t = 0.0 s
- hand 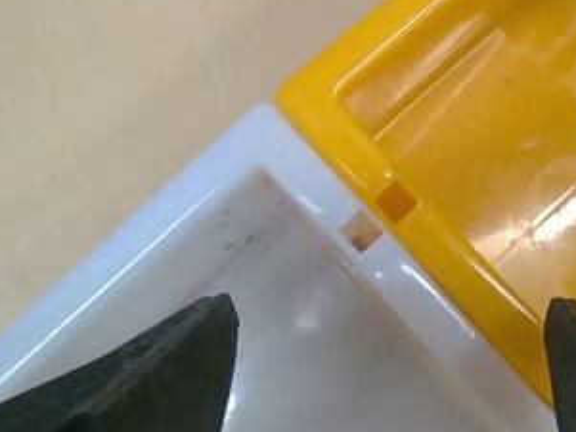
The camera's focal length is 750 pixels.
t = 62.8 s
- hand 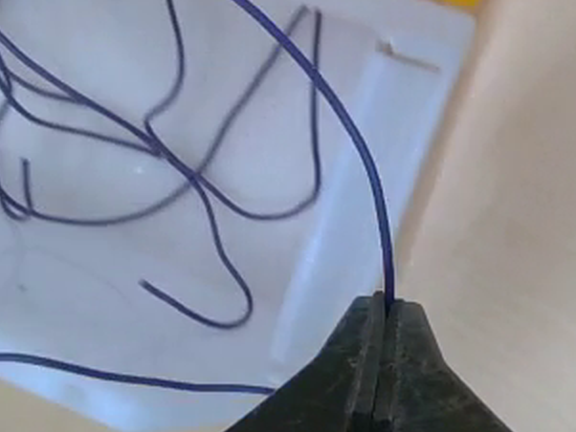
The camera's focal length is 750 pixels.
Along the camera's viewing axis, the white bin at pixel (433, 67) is 7.2 in out.
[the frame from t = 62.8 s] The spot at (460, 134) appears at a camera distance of 8.9 in.
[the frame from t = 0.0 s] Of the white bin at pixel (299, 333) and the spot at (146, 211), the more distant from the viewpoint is the white bin at pixel (299, 333).
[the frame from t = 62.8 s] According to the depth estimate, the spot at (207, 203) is 9.8 in from the camera.
